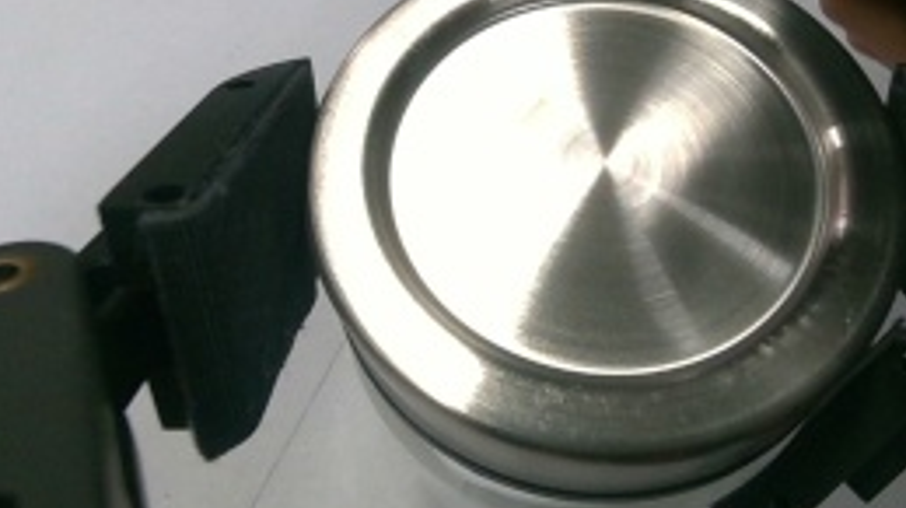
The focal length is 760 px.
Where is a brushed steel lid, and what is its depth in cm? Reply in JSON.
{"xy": [606, 190], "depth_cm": 8.8}
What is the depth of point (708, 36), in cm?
9.7
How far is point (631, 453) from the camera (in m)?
0.076
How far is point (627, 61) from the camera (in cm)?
9.5
